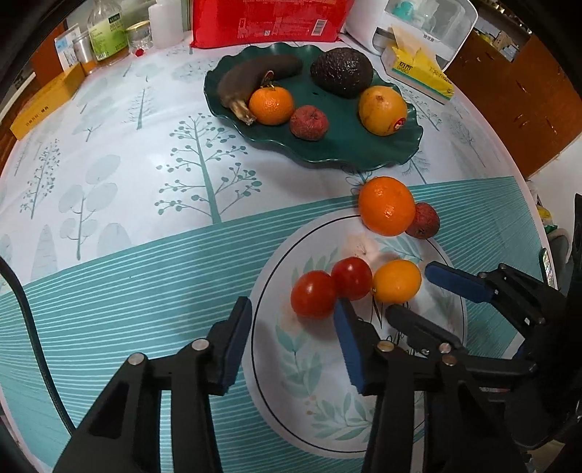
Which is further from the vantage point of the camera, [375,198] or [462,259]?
[462,259]

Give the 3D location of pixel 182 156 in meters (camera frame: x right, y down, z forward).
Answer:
(-0.090, -0.076, 0.162)

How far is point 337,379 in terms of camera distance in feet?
0.421

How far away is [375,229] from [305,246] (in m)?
0.051

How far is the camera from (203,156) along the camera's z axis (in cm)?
16.5

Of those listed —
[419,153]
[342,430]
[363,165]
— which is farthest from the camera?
[419,153]

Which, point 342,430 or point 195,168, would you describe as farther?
point 195,168

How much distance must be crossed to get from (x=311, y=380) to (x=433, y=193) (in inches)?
8.27

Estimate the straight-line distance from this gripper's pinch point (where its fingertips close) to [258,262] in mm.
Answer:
35

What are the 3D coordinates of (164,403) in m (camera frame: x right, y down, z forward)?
(-0.083, 0.104, 0.104)

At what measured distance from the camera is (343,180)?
0.179 meters

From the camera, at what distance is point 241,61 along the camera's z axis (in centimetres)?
19.5

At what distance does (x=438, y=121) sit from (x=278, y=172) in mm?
302

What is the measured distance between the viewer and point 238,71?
0.159m

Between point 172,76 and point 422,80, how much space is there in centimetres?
40.4

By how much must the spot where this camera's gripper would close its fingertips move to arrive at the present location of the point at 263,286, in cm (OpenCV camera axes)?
(-1.6, -1.0, 1.1)

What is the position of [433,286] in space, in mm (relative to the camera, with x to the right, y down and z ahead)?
(124, 35, 161)

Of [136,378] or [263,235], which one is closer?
[136,378]

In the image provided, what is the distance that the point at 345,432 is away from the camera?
115mm

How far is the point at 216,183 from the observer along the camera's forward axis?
0.521ft

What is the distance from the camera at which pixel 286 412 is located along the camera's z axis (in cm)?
11.6

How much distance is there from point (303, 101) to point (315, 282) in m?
0.186

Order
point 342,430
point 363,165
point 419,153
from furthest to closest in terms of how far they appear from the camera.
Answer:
1. point 419,153
2. point 363,165
3. point 342,430

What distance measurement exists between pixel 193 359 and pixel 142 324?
0.271 ft

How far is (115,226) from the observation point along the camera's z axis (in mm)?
135

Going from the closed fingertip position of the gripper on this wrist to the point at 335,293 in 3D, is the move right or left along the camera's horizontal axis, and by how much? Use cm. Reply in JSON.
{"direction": "right", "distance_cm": 2.8}

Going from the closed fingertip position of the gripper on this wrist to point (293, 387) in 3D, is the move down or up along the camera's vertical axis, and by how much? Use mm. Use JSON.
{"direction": "down", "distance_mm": 55}
